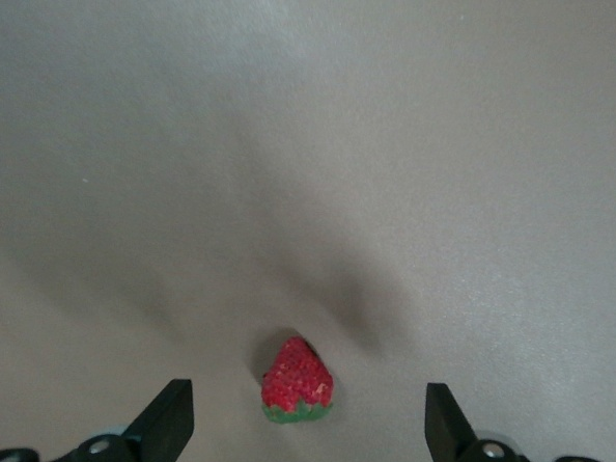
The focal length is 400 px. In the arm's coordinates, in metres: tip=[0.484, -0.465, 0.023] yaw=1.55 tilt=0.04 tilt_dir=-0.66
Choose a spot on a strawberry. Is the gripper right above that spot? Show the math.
Strawberry: at (298, 381)
Where the gripper would land: (311, 397)
Offset right in the image ≈ -0.005 m
Offset up in the image ≈ 0.007 m
Image right, in the arm's axes = (cos(yaw), sin(yaw)) = (cos(1.55), sin(1.55)) = (0.021, 1.000)
Image up, in the arm's axes = (-sin(yaw), cos(yaw)) = (-1.000, 0.021)
Move = offset right × image right + offset up × image up = -0.005 × (0.021, 1.000) + 0.007 × (-1.000, 0.021) = (-0.007, -0.005) m
New position = tip + move = (0.484, -0.465) + (-0.007, -0.005) = (0.477, -0.470) m
Length of the move = √((-0.007)² + (-0.005)²) = 0.009 m
Lined up (within 0.02 m)? 0.009 < 0.02, so yes
